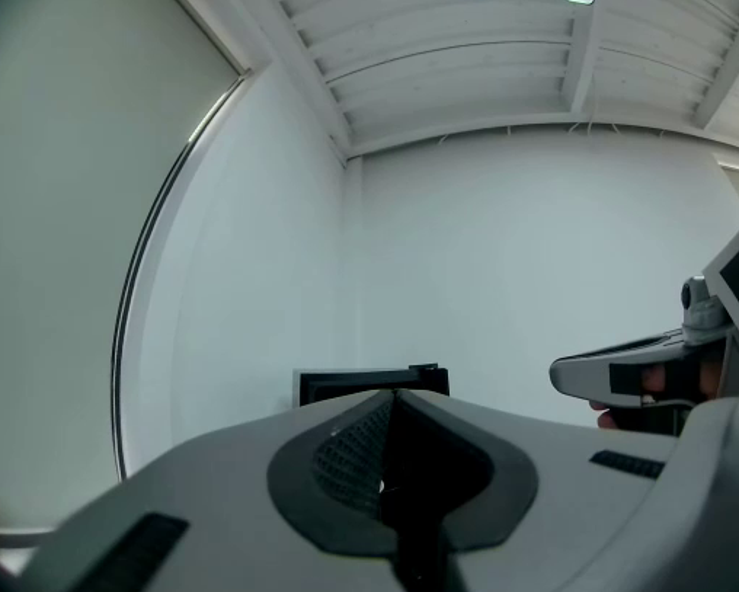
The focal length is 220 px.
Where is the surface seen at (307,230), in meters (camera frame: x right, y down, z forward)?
(-0.371, -0.384, 1.257)

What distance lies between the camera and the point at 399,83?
1230mm

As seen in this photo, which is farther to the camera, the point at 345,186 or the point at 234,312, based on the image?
the point at 345,186

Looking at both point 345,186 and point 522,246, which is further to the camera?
point 345,186

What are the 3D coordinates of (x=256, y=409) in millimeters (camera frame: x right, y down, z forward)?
(-458, 456, 798)

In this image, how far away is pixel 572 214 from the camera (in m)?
1.08

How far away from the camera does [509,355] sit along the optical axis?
1094 mm

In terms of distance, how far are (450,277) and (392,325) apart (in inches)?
19.09

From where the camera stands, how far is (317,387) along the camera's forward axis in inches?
22.14

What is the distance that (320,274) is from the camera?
1.35m

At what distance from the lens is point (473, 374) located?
45.33 inches

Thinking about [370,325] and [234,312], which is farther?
[370,325]

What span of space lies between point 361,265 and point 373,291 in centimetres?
22.1

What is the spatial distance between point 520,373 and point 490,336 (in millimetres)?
273

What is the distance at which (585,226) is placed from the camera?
1036 millimetres

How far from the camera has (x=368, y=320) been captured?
4.794ft

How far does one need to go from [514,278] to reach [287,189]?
1.42 metres

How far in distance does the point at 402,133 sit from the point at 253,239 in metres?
1.46

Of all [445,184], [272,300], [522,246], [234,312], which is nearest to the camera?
[234,312]

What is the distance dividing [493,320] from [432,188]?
1.07 metres

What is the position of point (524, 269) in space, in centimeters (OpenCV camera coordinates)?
(95.7, -15.6, 115.9)

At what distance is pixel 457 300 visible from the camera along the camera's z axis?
50.42 inches

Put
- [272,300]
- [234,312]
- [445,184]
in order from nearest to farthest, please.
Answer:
[234,312] → [272,300] → [445,184]
